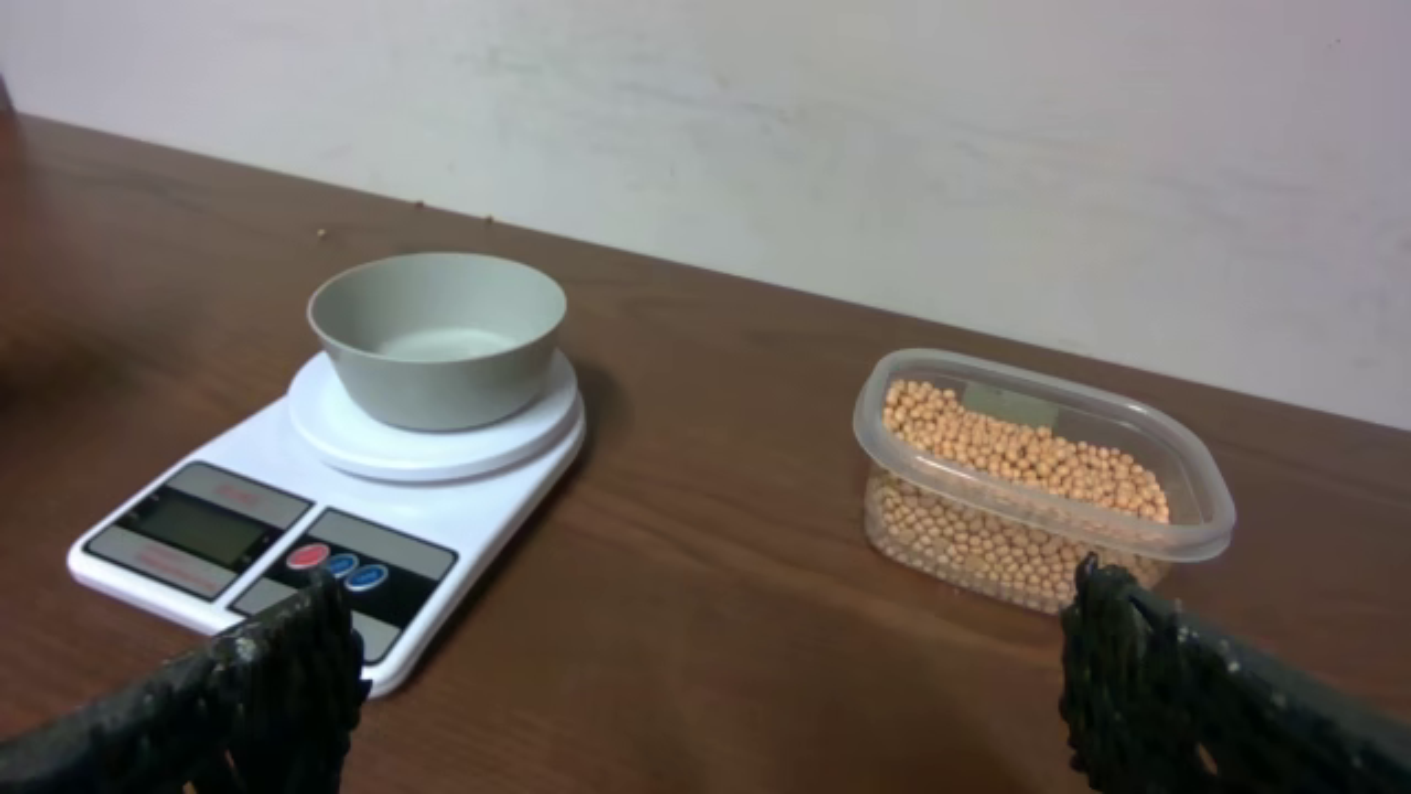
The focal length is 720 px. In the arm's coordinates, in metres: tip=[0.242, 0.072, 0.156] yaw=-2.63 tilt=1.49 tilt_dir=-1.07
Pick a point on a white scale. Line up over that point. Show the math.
White scale: pixel (320, 488)
Spot straight below the gripper: below the picture
Error right in the picture: about -0.157 m
Error up in the picture: about 0.186 m
Picture right, in the arm's axes = (cos(yaw), sin(yaw)) = (cos(-2.63), sin(-2.63)) = (-0.872, -0.490)
Picture up, in the arm's axes = (-sin(yaw), cos(yaw)) = (0.490, -0.872)
Move = error right * picture right + error up * picture up = -0.157 * (-0.872, -0.490) + 0.186 * (0.490, -0.872) = (0.228, -0.085) m
Target = tip + move = (0.242, 0.072) + (0.228, -0.085) = (0.470, -0.013) m
Length of the move = sqrt(0.228^2 + (-0.085)^2) = 0.243 m
Already lined up (within 0.02 m)? 0.243 >= 0.02, so no
